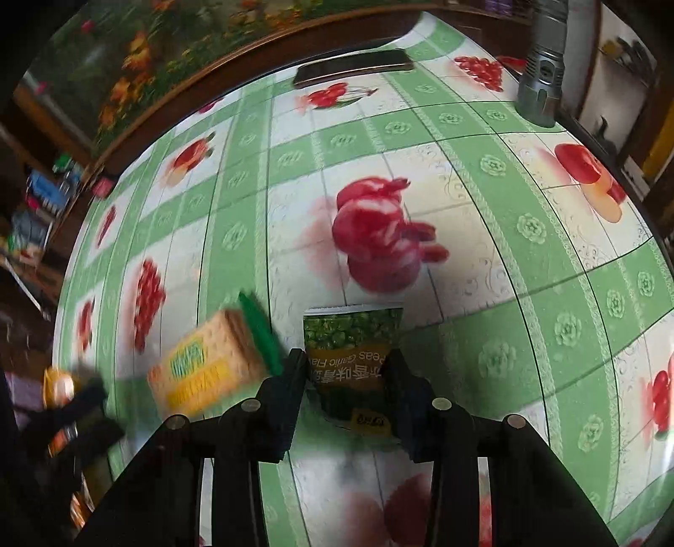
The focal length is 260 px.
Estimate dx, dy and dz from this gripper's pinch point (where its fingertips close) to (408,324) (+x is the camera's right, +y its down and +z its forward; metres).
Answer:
(0.032, -0.019, 0.003)

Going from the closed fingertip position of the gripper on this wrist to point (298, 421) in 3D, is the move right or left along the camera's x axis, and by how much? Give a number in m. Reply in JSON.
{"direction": "left", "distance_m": 0.026}

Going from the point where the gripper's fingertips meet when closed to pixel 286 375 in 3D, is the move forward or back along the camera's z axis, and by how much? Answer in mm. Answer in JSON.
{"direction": "back", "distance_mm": 32}

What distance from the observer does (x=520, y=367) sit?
0.108 metres

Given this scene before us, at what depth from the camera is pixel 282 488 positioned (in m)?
0.113

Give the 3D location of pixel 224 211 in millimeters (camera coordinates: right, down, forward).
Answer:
(-102, -67, 198)

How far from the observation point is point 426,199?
156 millimetres

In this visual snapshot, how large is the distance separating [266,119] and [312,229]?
18.8 centimetres

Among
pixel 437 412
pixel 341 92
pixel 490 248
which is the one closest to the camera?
pixel 437 412

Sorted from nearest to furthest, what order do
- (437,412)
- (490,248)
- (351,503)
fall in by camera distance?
(437,412)
(351,503)
(490,248)

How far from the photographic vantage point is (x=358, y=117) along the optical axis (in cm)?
20.5

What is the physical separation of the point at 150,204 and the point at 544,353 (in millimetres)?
411

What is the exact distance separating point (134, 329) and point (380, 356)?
0.735ft

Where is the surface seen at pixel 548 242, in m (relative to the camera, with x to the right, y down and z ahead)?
(0.130, -0.030, 0.125)

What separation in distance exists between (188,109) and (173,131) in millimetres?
713

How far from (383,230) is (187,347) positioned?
0.461 feet

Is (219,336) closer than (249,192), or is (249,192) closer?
(219,336)

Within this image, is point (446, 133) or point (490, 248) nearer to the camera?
point (490, 248)

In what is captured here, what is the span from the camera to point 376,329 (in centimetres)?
11.8

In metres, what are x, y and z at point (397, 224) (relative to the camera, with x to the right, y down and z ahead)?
(0.033, -0.040, 0.154)

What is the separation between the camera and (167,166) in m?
0.277

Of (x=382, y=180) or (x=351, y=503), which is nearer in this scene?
(x=351, y=503)

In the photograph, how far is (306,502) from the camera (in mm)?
107

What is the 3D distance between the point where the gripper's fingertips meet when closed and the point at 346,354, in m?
0.017

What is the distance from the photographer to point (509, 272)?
12.7 cm

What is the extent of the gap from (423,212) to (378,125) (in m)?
0.106

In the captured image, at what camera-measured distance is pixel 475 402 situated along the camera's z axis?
10.9 centimetres
